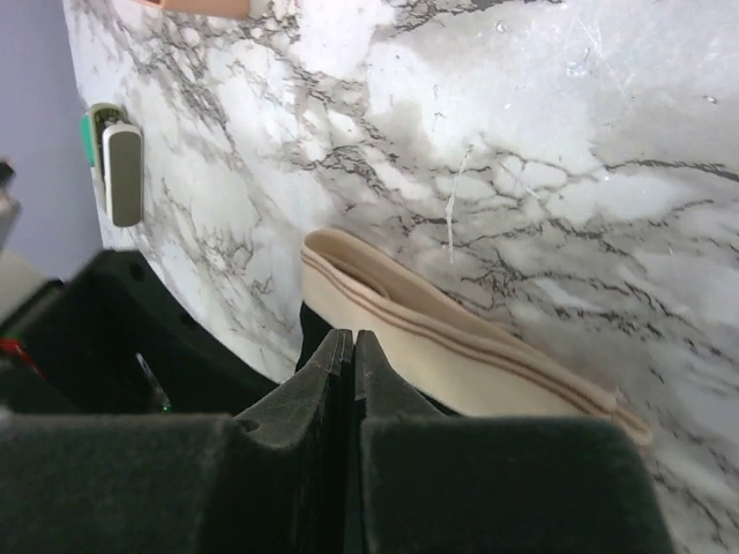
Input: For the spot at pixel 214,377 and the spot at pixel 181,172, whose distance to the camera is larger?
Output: spot at pixel 181,172
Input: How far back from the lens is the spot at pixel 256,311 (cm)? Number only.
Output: 30
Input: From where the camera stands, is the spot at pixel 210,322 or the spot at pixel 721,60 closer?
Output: spot at pixel 721,60
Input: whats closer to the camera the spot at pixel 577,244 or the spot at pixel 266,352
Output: spot at pixel 577,244
